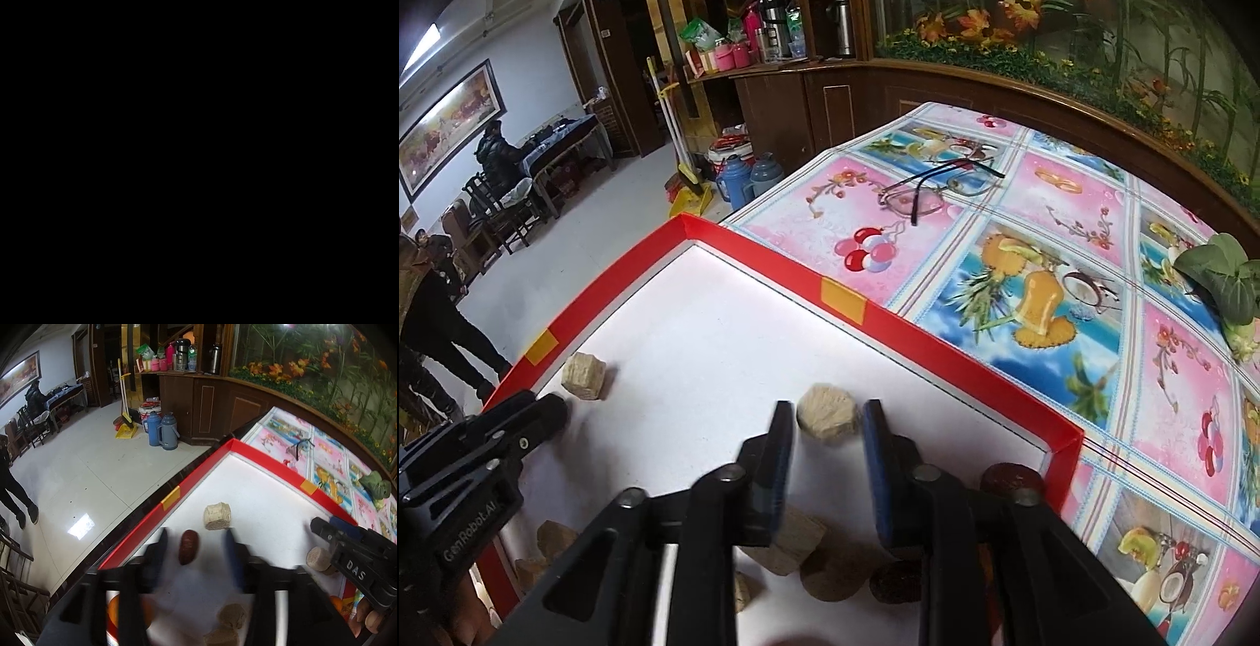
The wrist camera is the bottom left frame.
Could you work out the distance between the beige chunk at (216, 516) and the red-rimmed tray at (171, 494)? A rough figure will do.
0.05 m
Please report the distance between the lens and the beige chunk at (216, 516). A rough figure will do.
0.13 m
Can the hand, opened 0.04 m, get around the dark red date at (189, 547)? (yes/no)
Yes
Is the beige chunk at (216, 516)'s width under 0.013 m? (yes/no)
No
